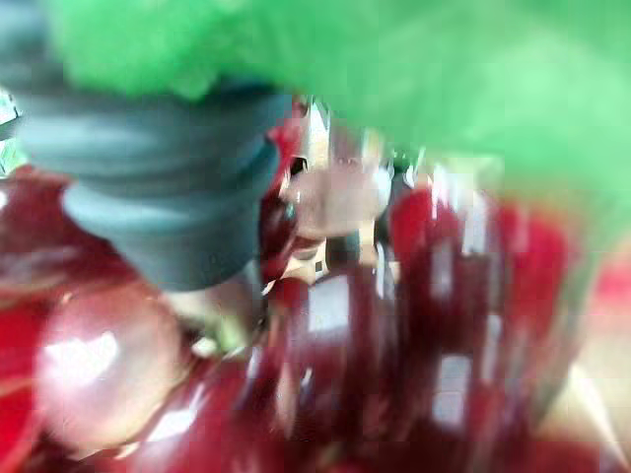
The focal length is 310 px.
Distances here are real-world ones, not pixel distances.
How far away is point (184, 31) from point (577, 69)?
0.188 ft

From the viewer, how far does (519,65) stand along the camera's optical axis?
4.6cm

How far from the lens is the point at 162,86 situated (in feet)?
0.148

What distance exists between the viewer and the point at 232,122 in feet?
0.176

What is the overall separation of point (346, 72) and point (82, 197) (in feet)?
0.183

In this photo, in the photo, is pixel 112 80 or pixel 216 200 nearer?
pixel 112 80

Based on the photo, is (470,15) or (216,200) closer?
(470,15)

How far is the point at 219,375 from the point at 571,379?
5.23 inches

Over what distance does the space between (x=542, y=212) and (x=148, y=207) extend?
126 millimetres

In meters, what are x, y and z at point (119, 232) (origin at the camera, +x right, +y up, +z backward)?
(-0.037, 0.004, -0.064)

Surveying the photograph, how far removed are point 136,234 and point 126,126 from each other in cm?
2.4

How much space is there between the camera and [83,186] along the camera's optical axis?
0.061 metres

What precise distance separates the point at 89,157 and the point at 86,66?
0.015 metres

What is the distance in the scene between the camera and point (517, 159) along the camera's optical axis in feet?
0.175

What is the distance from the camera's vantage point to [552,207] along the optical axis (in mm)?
111

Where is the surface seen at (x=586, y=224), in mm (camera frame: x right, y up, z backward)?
(105, 10, -114)

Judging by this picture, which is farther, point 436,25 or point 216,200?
point 216,200

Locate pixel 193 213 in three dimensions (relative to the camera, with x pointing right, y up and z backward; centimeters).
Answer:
(-2.2, 0.8, -6.4)

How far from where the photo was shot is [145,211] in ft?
0.206

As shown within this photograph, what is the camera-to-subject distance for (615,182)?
0.055 meters

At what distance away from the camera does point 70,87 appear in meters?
0.045
